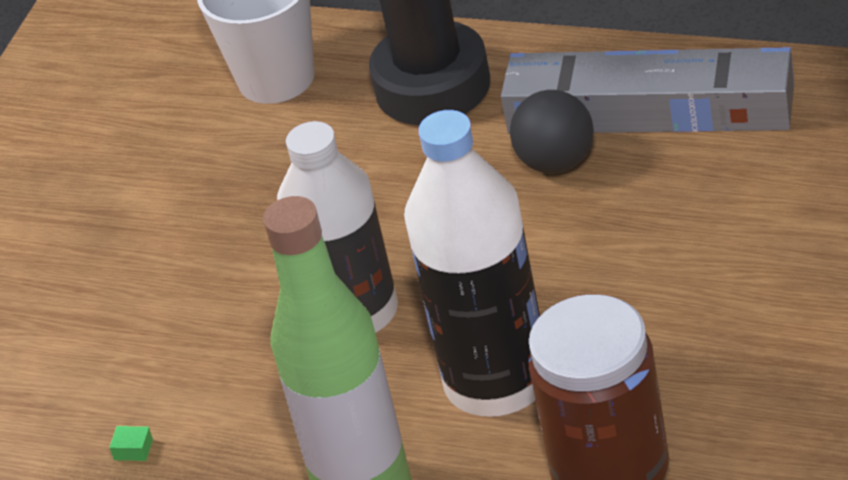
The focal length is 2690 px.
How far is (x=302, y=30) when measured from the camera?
189.7 cm

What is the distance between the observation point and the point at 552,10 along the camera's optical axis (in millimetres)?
3335

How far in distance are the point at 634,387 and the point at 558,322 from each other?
0.059 m

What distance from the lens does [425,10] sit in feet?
6.019

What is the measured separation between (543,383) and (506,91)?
34.9 centimetres

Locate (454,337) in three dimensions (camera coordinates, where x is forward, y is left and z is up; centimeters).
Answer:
(162.9, -1.8, -5.9)

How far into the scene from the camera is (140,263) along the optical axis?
182.8 cm

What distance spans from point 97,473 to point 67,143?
0.331 m

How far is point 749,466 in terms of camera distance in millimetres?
1606

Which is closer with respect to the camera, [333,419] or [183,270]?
[333,419]

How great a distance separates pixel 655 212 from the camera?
1.781 metres

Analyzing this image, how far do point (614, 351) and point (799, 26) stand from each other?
1.767 m

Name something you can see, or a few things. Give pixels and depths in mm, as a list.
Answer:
- ball [551,131]: 1786 mm
- block [131,443]: 1688 mm

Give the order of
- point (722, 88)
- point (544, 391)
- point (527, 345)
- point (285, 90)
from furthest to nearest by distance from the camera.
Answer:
1. point (285, 90)
2. point (722, 88)
3. point (527, 345)
4. point (544, 391)

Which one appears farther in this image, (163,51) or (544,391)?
(163,51)

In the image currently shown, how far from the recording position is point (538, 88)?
1839 millimetres

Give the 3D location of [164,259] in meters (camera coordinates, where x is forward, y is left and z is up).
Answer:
(1.827, 0.176, -0.013)

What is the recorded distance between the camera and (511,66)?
1.861 meters
